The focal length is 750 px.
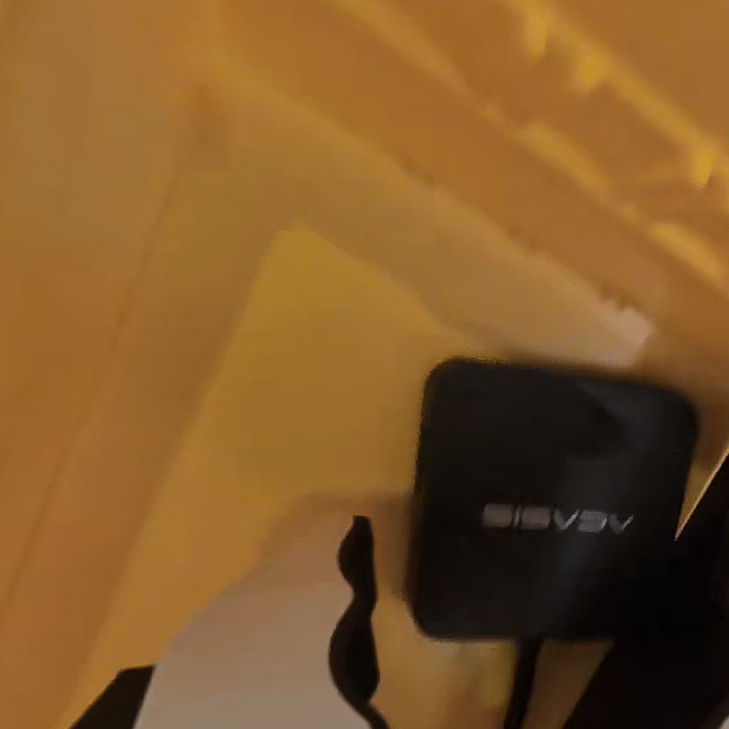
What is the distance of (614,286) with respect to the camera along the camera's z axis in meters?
0.152

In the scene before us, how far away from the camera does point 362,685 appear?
0.099m

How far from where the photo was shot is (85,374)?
0.489ft

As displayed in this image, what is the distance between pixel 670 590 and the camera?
161 millimetres

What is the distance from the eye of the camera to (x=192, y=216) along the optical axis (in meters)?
0.158

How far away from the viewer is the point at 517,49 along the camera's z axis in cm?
9.2

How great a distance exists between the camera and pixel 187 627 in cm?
9.9

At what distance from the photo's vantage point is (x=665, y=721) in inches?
5.42

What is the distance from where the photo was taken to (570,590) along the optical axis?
0.517 ft
